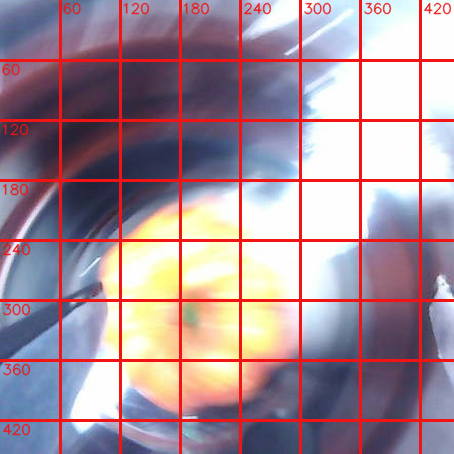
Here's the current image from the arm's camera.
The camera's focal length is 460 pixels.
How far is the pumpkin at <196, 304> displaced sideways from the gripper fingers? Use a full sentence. The left-right offset of the pumpkin at <196, 304> with respect to the end effector is 2.7 centimeters to the left.
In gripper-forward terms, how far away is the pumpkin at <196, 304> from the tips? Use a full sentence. The gripper's remaining advance to be level with the pumpkin at <196, 304> is 2.9 centimeters.
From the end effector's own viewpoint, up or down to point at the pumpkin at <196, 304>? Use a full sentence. Going by the hand-eye camera, the hand must shift toward the pumpkin at <196, 304> down.
